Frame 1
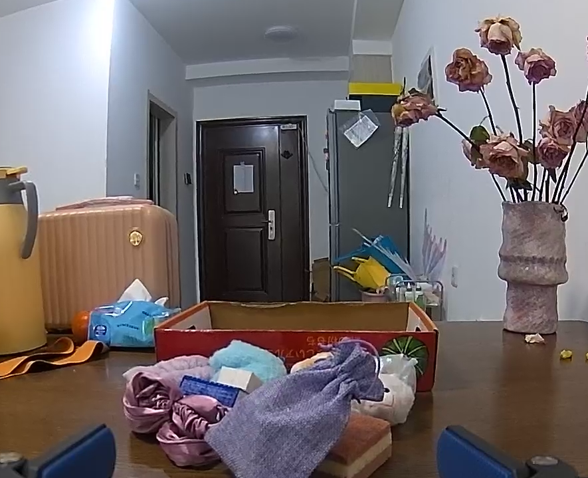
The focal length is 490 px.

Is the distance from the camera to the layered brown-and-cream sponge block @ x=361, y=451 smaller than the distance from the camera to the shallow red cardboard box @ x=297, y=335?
yes

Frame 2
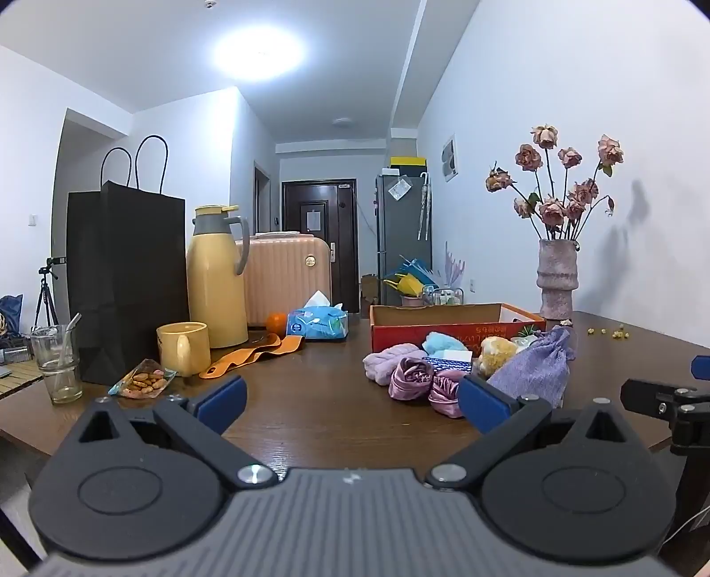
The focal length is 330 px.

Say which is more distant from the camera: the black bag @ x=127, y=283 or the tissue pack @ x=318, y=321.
tissue pack

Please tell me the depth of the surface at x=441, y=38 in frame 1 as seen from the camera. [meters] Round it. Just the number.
2.2

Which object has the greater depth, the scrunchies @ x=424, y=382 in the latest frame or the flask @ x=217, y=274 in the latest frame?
flask

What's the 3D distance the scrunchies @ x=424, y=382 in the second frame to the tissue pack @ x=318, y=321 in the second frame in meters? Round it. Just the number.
0.4

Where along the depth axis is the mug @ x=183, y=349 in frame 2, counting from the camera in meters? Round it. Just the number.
0.5

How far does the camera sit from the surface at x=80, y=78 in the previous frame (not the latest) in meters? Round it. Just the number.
3.0

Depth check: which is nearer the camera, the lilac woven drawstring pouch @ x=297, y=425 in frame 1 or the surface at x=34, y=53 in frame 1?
lilac woven drawstring pouch @ x=297, y=425 in frame 1

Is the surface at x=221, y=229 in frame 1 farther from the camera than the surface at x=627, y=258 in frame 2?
yes

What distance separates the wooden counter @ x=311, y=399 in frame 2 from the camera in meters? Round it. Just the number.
0.4

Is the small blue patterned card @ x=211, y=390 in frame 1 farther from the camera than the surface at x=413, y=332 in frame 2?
no

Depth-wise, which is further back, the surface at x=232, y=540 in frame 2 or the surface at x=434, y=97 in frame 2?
surface at x=434, y=97 in frame 2

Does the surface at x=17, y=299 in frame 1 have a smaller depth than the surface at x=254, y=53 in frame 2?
yes

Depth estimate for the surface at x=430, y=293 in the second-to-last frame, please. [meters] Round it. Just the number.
2.3

